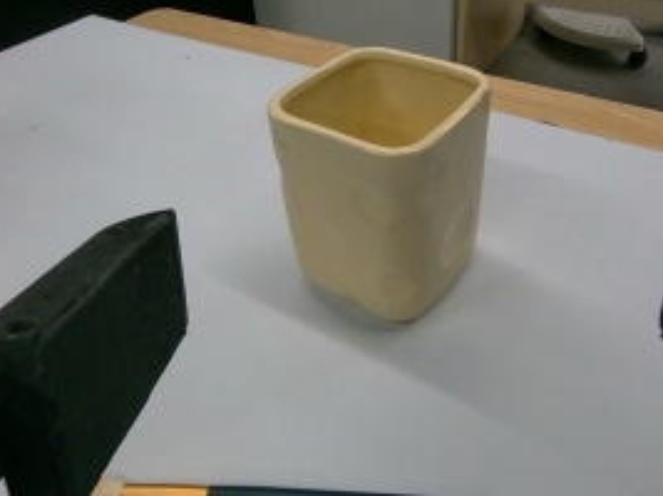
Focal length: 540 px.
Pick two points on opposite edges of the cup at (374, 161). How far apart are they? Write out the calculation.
True span ~ 12.7 cm
Endpoints: (360, 305), (385, 51)
Span in the image = sqrt((385 - 360)**2 + (305 - 51)**2) = 255 px
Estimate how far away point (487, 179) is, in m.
0.361
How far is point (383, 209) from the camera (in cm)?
21.7
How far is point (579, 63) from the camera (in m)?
1.748
